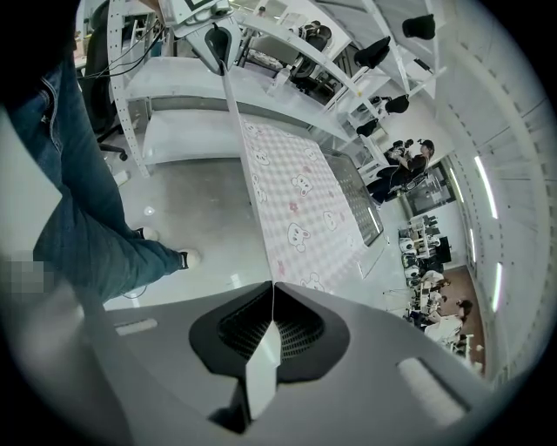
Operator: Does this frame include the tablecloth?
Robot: Yes.
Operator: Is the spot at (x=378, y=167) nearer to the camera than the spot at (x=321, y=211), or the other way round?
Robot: The spot at (x=321, y=211).
